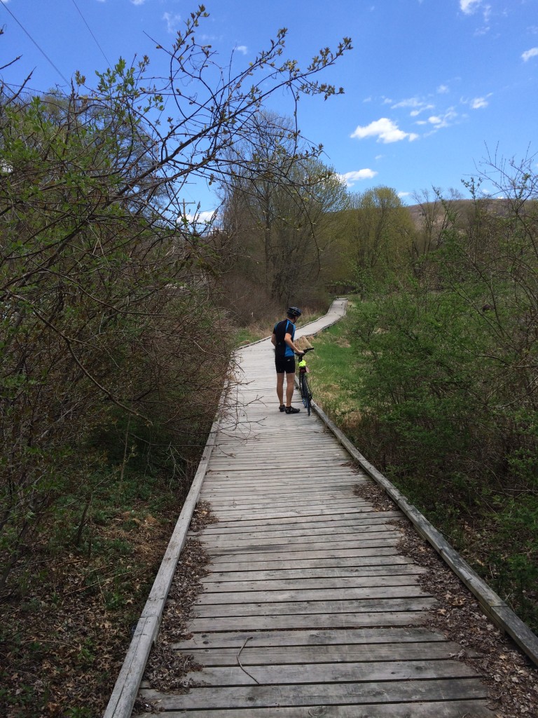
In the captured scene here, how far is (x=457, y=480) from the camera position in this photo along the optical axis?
6.47m

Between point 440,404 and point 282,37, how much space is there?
461cm

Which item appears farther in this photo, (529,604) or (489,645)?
(529,604)

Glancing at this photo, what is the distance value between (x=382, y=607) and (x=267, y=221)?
9.43 feet

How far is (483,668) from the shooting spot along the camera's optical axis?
2949 millimetres

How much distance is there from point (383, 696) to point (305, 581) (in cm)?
131

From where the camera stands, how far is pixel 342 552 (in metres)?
4.52

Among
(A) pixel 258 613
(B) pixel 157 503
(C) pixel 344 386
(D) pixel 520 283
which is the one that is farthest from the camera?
(C) pixel 344 386

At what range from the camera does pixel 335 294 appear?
62500mm

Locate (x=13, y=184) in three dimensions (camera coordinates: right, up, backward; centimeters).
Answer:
(-127, 87, -261)

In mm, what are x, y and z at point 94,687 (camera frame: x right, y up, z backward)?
(-1131, -2124, -3389)

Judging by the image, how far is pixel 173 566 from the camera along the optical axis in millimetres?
4211

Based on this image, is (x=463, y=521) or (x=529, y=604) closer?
(x=529, y=604)

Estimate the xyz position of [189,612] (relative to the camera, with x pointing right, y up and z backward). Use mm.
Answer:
(-558, -1778, -3676)

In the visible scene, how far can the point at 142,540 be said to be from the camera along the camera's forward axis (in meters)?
5.56

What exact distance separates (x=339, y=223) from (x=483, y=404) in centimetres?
3933

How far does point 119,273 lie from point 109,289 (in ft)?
0.75

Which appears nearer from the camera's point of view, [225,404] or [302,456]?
[302,456]

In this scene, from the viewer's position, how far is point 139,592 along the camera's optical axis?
4.60 meters

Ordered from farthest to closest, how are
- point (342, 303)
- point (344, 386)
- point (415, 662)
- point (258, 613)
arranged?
point (342, 303) → point (344, 386) → point (258, 613) → point (415, 662)

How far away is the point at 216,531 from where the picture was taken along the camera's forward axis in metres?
5.09

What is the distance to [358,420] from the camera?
410 inches

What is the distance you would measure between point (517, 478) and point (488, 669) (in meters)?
3.54
